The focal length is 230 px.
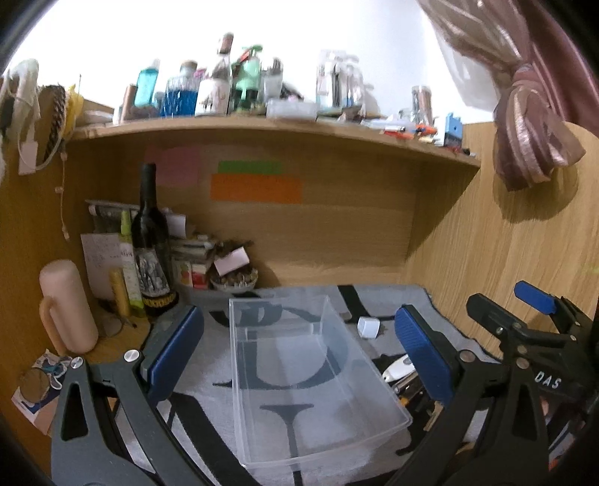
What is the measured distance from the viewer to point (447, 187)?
0.434 m

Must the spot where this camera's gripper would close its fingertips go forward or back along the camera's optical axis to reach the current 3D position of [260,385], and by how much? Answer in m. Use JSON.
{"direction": "forward", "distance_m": 0.134}

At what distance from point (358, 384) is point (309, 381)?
2.79 inches

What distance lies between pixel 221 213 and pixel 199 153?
0.482 feet

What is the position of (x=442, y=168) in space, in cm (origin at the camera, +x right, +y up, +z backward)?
(33.8, 17.2, -44.5)

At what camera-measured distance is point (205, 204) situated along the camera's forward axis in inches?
19.17

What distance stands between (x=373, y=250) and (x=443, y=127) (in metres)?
0.358

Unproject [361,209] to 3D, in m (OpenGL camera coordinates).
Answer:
(0.155, 0.079, -0.552)

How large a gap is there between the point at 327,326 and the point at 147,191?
366mm

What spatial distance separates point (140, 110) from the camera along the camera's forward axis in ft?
0.812

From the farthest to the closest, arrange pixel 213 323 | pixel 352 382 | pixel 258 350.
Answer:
pixel 213 323 → pixel 258 350 → pixel 352 382

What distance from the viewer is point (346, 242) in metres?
0.571

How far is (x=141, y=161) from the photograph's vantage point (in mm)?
424

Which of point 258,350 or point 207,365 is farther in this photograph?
point 258,350

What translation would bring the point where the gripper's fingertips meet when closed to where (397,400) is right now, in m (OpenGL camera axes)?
(0.100, -0.128, -0.047)

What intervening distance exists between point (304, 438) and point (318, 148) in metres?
0.530

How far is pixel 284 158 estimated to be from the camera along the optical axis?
1.595 ft

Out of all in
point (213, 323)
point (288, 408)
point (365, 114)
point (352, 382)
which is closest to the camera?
point (288, 408)

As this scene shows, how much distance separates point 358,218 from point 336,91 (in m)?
0.309

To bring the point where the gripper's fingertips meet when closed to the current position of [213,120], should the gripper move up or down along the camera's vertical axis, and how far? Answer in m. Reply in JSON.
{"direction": "up", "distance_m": 0.191}

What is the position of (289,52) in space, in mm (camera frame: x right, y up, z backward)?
(-22, 457, -415)

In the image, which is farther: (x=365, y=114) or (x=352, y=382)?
(x=365, y=114)

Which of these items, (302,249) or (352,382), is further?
(302,249)

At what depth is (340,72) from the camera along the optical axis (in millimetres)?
396

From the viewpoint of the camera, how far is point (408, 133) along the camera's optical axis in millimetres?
302

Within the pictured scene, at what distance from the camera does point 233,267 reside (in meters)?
0.461

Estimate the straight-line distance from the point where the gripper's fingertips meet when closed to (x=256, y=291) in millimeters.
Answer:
367
